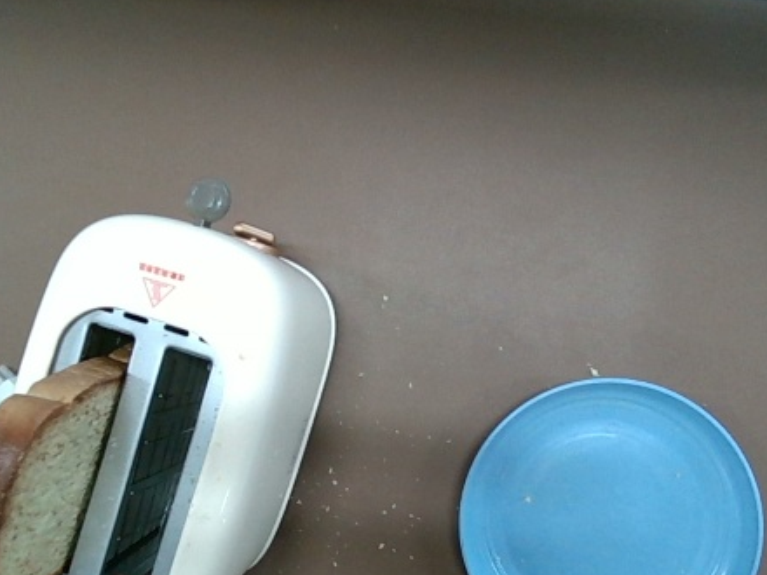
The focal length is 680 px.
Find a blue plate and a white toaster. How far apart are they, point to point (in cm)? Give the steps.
Blue plate: pixel (610, 495), depth ≈ 46.6 cm
White toaster: pixel (227, 324), depth ≈ 32.6 cm
Gap in the image plane ≈ 26.0 cm
Depth gap = 46.6 − 32.6 = 14.0 cm
Total distance = √(gap in the image plane² + depth gap²) = √(26.0² + 14.0²) = 29.5 cm
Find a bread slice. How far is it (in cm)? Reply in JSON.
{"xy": [39, 452], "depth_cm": 27.9}
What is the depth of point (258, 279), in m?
0.330
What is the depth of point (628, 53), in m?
0.468
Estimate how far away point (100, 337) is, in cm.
34.8
